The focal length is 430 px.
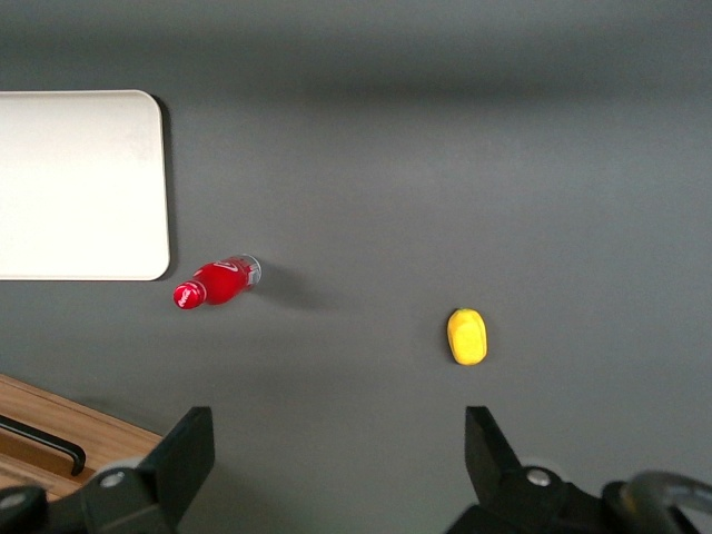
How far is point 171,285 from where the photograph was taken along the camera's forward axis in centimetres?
63.0

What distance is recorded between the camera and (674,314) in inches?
24.00

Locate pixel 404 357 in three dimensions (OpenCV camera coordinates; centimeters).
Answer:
(6.3, 13.3, 63.2)

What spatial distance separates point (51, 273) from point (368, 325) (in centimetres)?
48.0

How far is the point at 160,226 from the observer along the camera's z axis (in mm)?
618

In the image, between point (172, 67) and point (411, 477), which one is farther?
point (411, 477)

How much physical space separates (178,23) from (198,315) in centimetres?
40.8

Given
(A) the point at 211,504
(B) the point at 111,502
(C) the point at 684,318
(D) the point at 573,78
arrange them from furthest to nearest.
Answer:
(A) the point at 211,504 > (C) the point at 684,318 > (D) the point at 573,78 > (B) the point at 111,502

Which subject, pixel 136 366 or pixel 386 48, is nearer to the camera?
pixel 386 48

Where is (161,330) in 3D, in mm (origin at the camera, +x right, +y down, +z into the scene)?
(-299, 95, 640)

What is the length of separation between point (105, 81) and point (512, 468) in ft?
2.304

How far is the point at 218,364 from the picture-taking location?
644 mm

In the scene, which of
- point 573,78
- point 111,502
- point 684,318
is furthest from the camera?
point 684,318

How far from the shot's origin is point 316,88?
0.585 meters

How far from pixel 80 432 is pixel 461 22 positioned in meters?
0.774

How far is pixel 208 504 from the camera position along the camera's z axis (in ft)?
2.219

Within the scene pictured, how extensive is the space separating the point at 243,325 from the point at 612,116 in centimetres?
59.5

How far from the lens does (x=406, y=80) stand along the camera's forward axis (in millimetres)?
580

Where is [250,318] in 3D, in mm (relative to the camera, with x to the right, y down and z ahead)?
(-163, 76, 632)

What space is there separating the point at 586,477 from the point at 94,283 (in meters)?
0.800

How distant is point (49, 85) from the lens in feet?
1.961

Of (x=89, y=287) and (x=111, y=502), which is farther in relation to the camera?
(x=89, y=287)

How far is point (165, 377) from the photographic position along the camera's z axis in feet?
2.131
